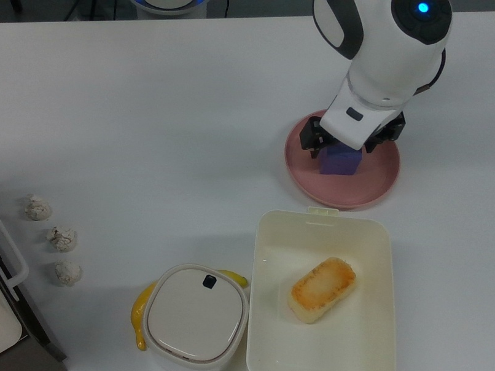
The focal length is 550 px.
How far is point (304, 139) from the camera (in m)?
0.853
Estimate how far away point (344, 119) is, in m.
0.704
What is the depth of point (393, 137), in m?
0.854
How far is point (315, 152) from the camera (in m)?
0.880
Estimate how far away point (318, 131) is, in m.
0.804
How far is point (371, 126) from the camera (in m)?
0.699
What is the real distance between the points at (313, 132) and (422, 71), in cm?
21.1
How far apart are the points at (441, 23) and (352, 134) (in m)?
0.168
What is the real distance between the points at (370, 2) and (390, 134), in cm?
28.2
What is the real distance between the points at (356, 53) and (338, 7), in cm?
5.8
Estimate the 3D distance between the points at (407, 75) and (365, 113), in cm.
8.6
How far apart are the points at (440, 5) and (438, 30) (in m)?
0.027
